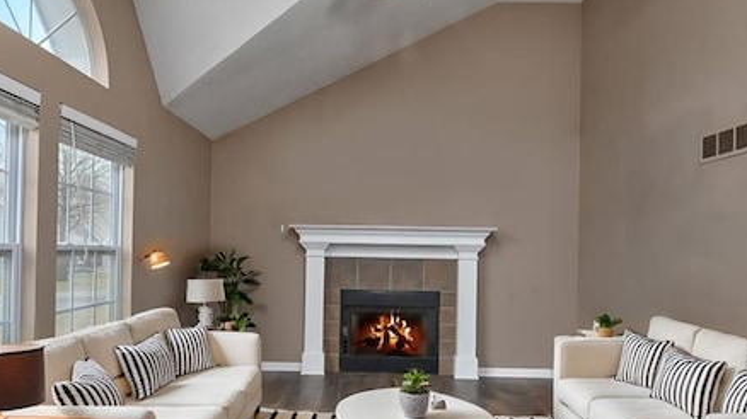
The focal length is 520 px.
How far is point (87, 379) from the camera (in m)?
2.36
